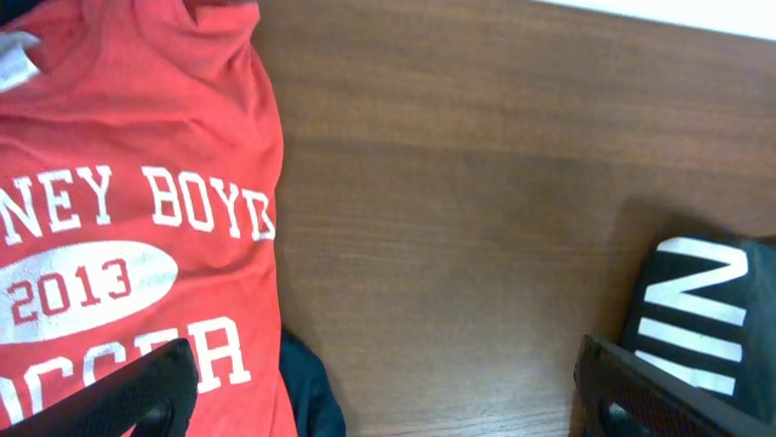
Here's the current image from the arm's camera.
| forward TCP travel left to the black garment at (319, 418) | 13.9 centimeters |
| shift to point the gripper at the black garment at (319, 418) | Left: 5.5 centimeters, then down: 20.5 centimeters |
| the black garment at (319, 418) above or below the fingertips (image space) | Below |
